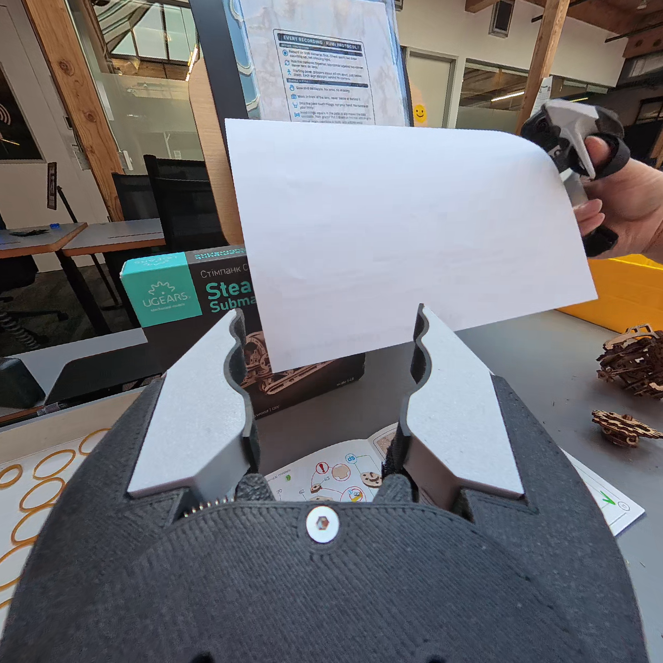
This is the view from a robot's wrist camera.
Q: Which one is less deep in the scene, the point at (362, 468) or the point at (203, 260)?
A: the point at (203, 260)
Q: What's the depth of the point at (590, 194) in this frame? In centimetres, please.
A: 27.9 centimetres
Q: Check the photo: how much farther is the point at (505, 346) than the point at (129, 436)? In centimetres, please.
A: 32.2 centimetres
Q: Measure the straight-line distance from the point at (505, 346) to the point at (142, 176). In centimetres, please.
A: 236.5 centimetres
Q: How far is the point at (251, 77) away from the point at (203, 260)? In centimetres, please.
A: 27.9 centimetres
